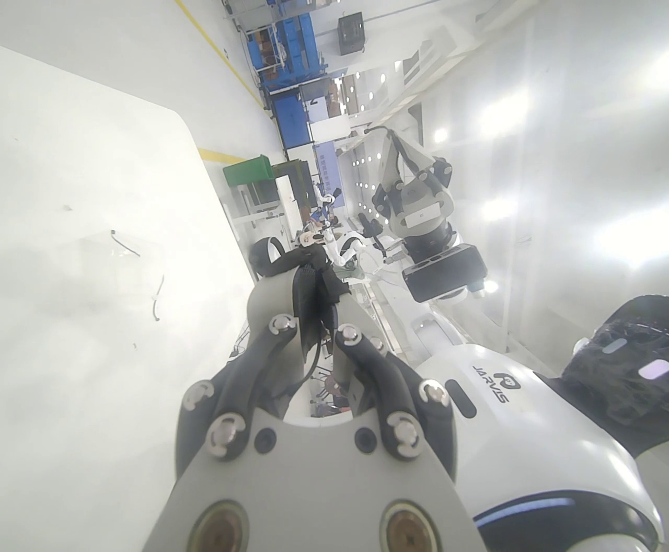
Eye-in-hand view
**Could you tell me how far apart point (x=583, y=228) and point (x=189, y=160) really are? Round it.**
I get 4.9 m.

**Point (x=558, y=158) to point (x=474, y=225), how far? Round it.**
Close to 1.7 m.

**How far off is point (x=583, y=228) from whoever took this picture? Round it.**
I'd say 3.3 m.

